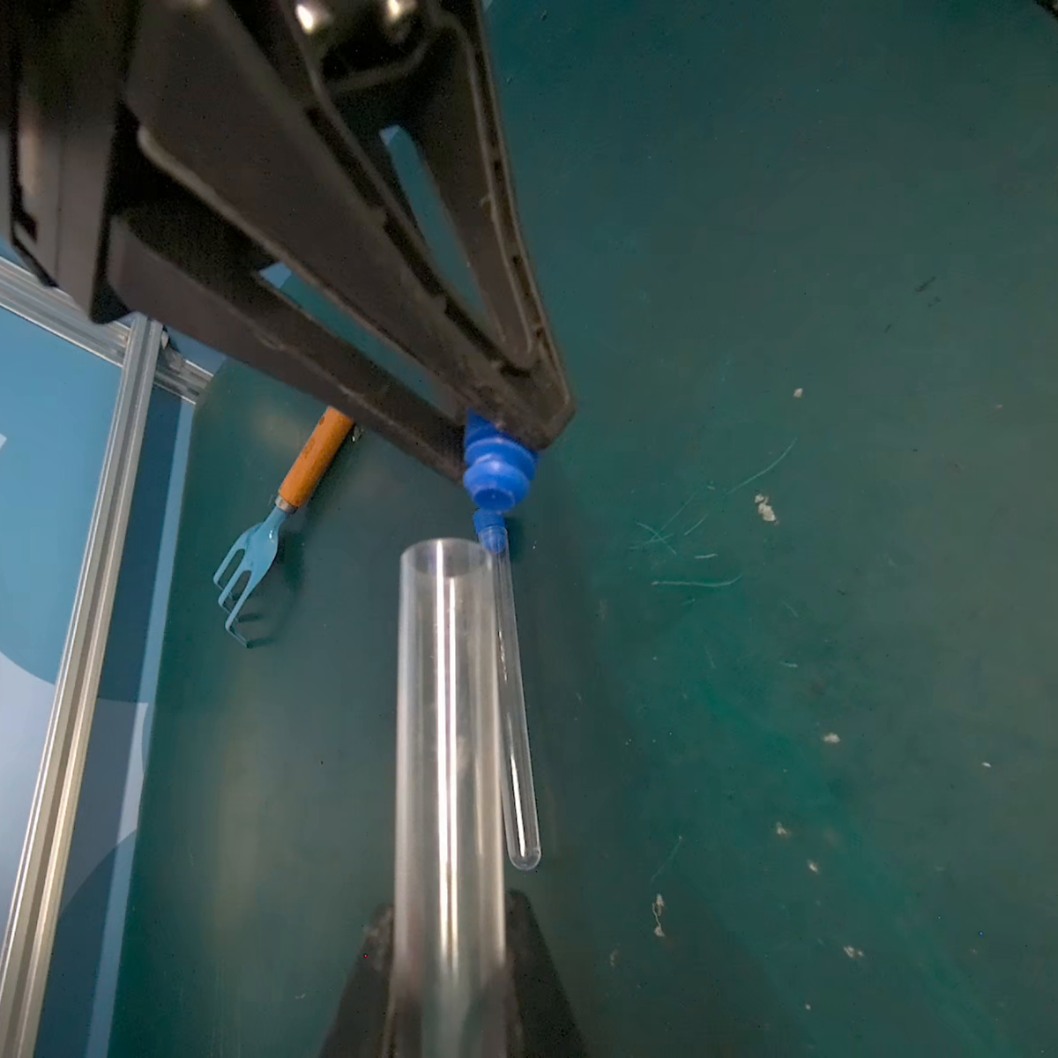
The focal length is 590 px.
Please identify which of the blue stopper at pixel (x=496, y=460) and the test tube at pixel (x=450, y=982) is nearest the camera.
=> test tube
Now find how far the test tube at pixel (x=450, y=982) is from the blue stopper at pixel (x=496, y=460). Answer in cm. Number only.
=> 7
